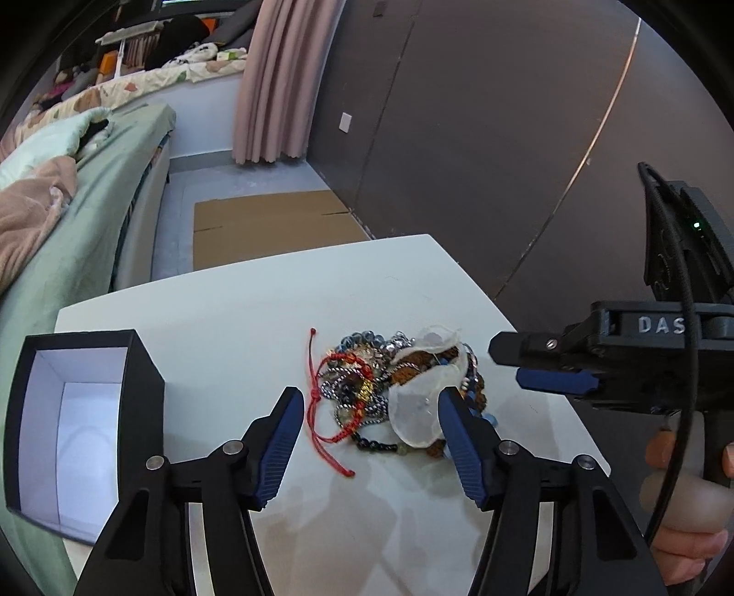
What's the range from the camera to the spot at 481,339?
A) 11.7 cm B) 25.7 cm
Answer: B
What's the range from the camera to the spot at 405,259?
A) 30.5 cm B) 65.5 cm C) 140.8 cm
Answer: A
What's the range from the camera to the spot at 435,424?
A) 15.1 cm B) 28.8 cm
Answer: A
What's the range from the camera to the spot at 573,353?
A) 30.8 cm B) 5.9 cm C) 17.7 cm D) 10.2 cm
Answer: D
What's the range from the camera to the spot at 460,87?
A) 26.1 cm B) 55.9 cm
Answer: B
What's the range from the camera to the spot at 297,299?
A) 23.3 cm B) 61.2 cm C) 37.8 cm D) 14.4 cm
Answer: A
